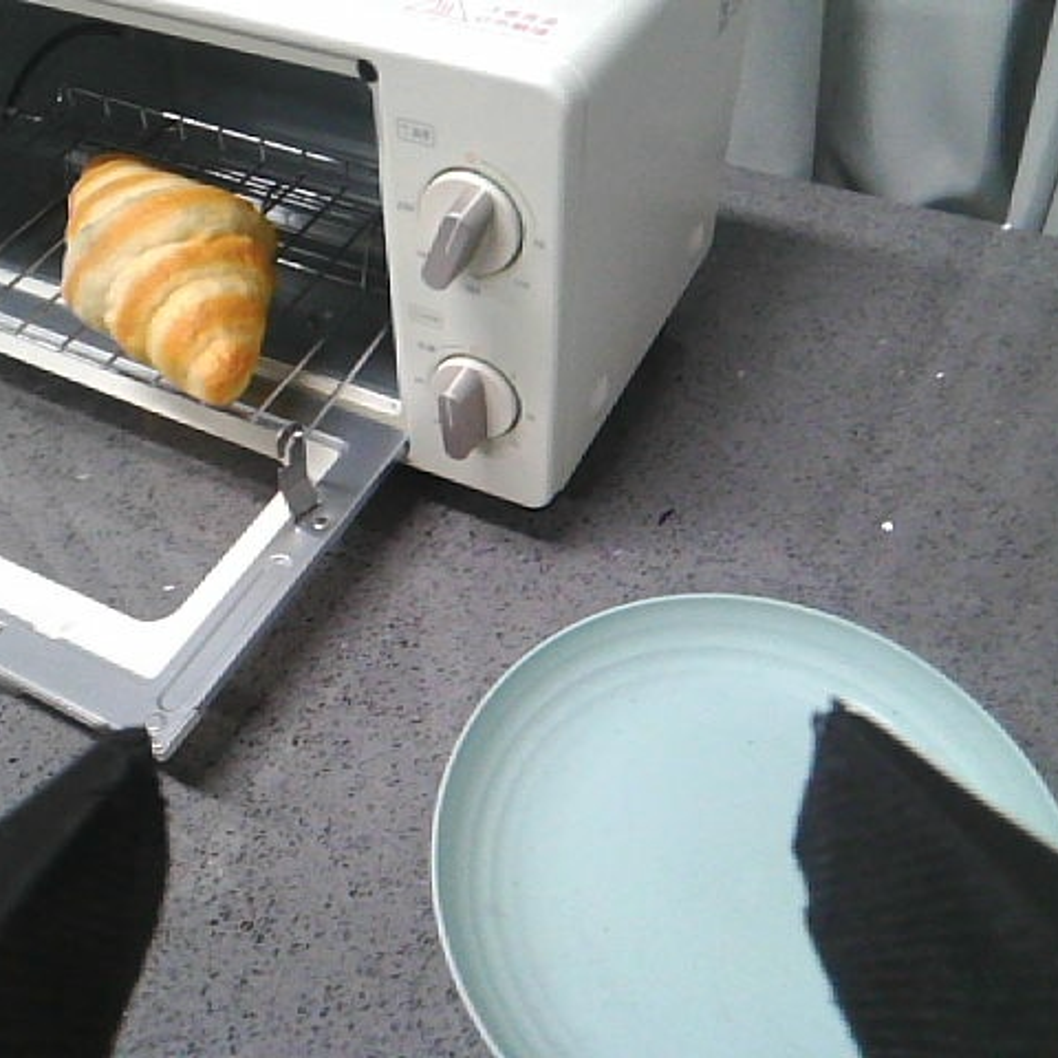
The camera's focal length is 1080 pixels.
the plate camera depth (m) = 0.359
width across the bread (m) = 0.082
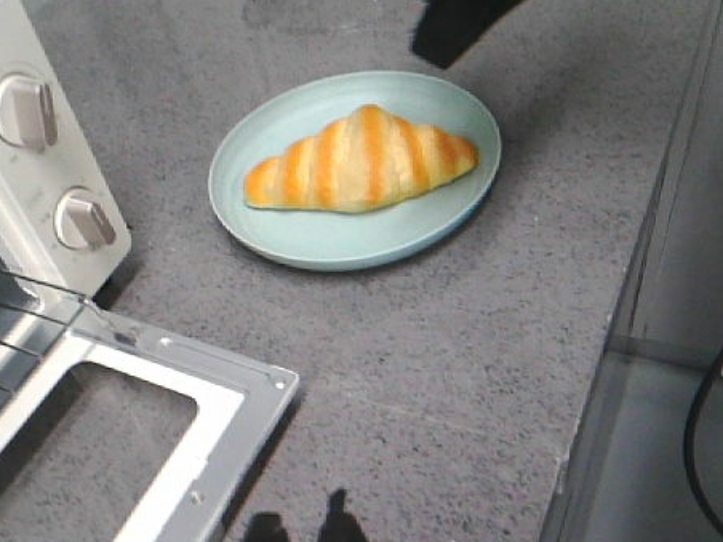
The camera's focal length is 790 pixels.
the round pale blue-green plate camera depth (m) = 0.542
width across the glossy golden-orange croissant-shaped bread roll (m) = 0.065
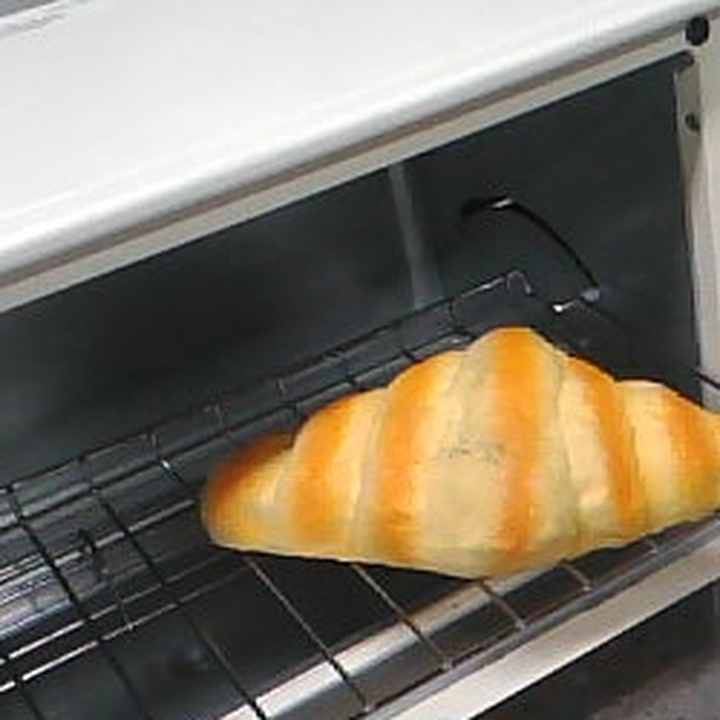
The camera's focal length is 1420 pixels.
the bread camera depth (m) = 0.370
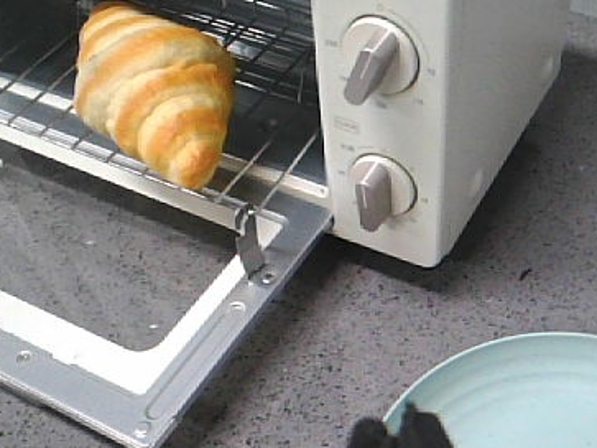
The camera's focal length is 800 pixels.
the bread camera depth (m) = 0.395
